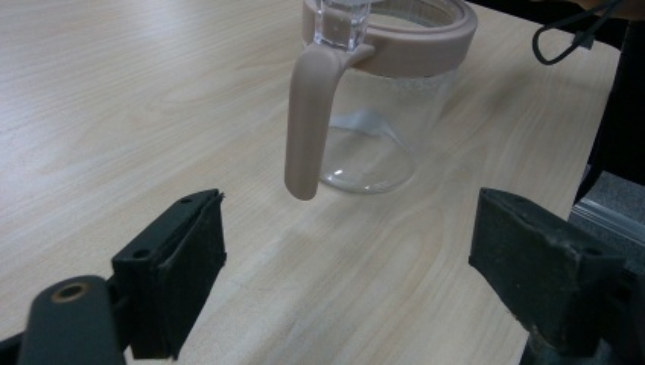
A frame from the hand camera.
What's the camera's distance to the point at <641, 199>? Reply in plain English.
About 40.4 inches from the camera.
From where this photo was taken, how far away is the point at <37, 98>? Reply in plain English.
Its depth is about 9.1 inches.
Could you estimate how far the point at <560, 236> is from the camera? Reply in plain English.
The camera is 2.6 inches from the point at <560, 236>.
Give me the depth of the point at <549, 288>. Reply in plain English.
Roughly 2.6 inches from the viewpoint.
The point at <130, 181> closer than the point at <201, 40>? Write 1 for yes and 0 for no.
1
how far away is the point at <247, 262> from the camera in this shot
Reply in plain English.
It's roughly 6.3 inches from the lens.
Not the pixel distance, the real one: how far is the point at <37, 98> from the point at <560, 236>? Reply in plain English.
~12.1 inches
